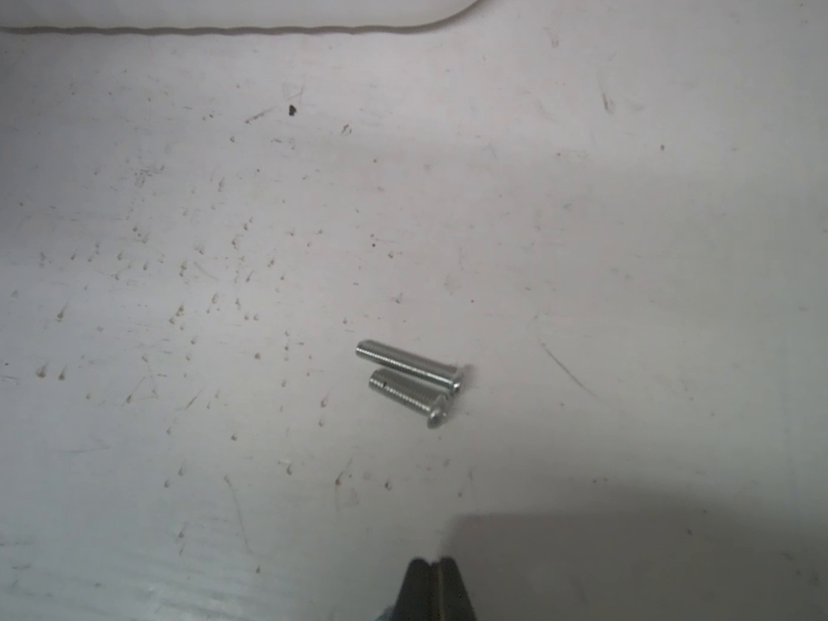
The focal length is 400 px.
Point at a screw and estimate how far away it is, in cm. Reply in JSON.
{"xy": [432, 372], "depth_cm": 11.5}
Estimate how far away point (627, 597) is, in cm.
10.3
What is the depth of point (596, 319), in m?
0.121
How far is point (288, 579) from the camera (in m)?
0.106
